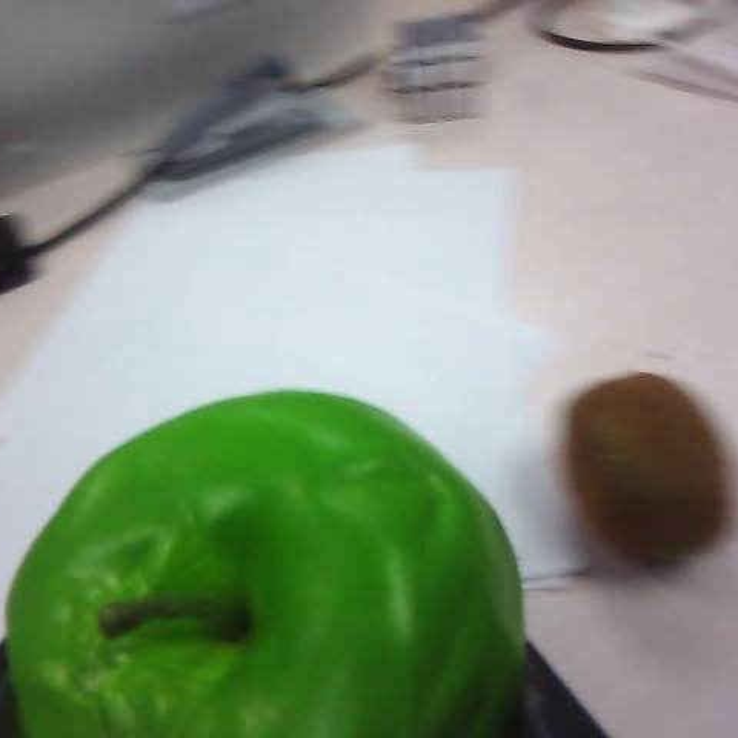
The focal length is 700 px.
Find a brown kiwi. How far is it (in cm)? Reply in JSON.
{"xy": [643, 446], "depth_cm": 23.4}
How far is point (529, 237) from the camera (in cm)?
41.9
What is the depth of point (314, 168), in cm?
53.1
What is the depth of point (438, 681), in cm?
7.9
